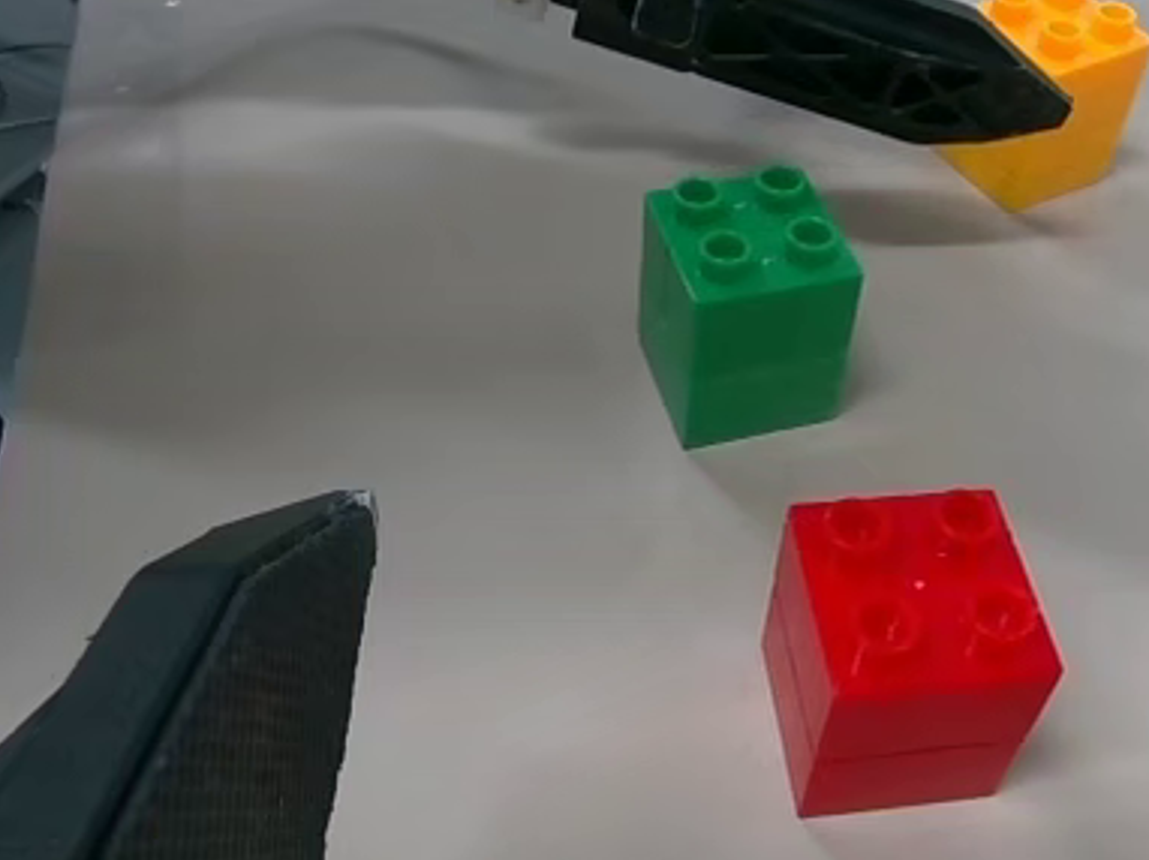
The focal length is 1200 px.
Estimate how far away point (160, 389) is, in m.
0.222
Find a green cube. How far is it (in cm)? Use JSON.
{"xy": [753, 278], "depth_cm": 19.7}
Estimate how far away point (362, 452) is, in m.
0.214
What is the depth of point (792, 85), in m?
0.229
